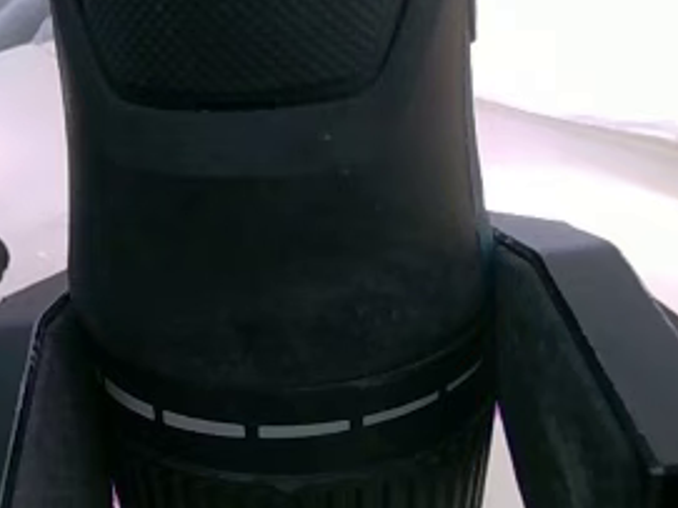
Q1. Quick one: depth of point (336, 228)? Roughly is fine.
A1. Close to 7 centimeters.

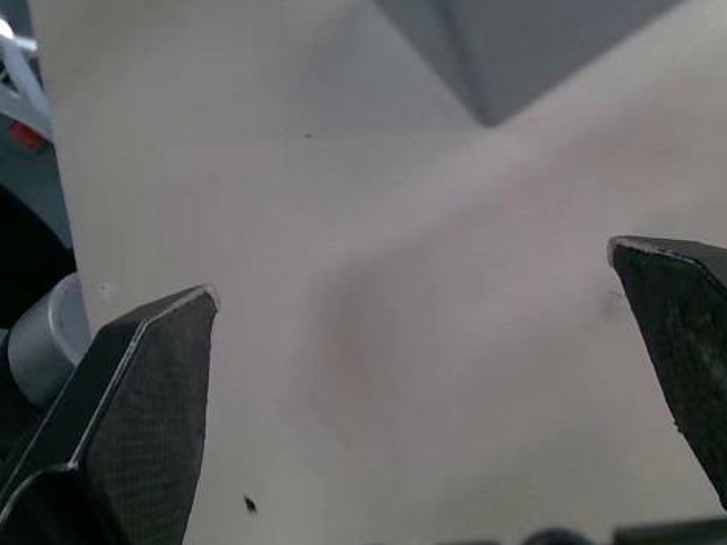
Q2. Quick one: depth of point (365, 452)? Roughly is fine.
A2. Close to 12 centimeters.

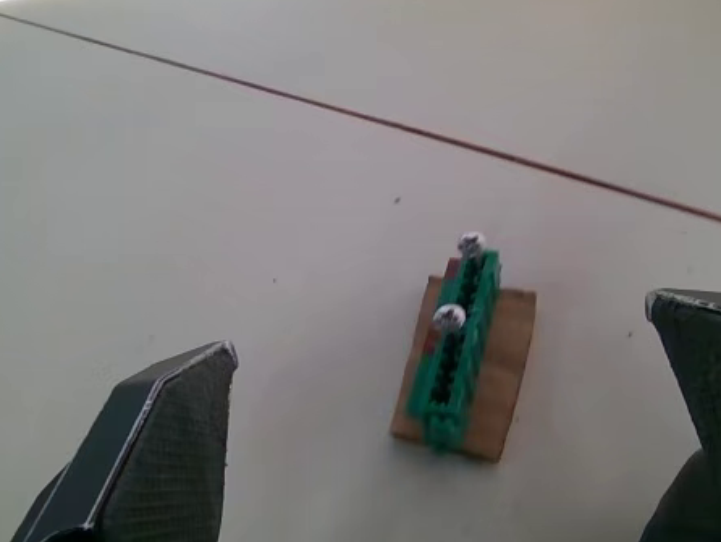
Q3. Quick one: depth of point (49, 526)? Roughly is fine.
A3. Close to 6 centimeters.

